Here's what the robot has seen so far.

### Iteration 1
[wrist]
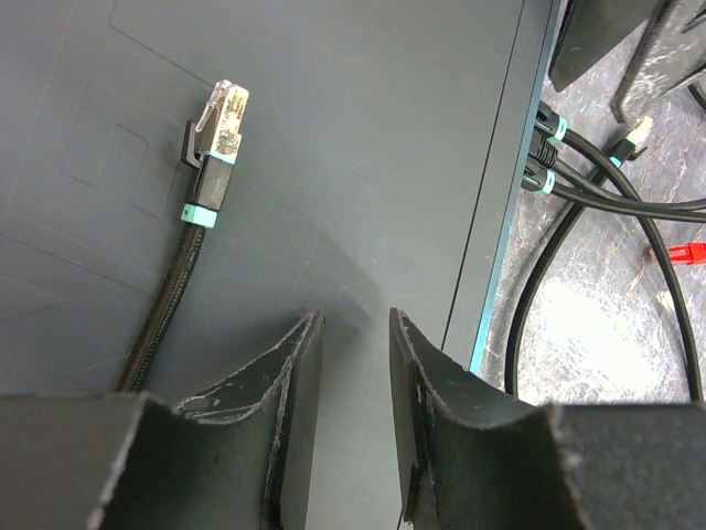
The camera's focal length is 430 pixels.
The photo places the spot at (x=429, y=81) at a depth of 173 millimeters.
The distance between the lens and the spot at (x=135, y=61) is 132 millimeters.
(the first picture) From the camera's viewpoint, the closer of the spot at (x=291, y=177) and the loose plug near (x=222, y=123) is the loose plug near (x=222, y=123).
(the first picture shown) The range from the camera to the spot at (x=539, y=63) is 194 millimeters.

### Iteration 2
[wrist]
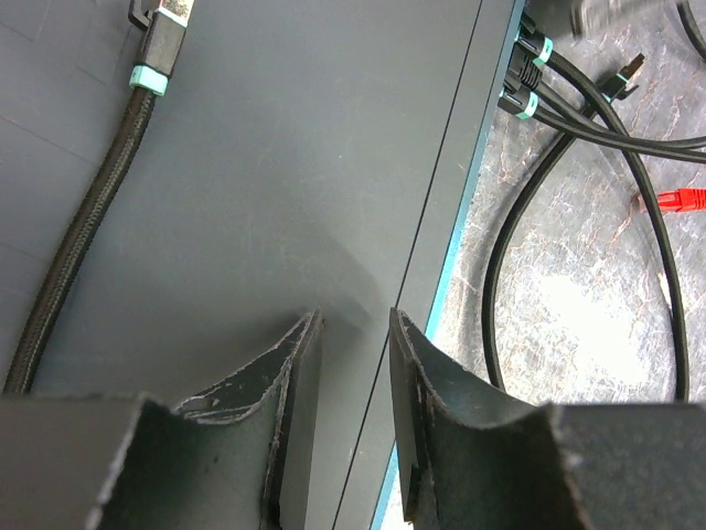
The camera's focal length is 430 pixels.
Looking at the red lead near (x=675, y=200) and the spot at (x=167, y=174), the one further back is the red lead near (x=675, y=200).
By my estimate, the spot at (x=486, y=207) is 235 millimeters from the camera.
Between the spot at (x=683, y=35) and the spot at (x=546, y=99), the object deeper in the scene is the spot at (x=683, y=35).
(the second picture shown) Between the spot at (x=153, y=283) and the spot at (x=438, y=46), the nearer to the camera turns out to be the spot at (x=153, y=283).
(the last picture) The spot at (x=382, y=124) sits 163 millimeters from the camera.
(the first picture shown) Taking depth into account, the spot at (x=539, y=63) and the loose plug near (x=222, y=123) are 148 millimeters apart.
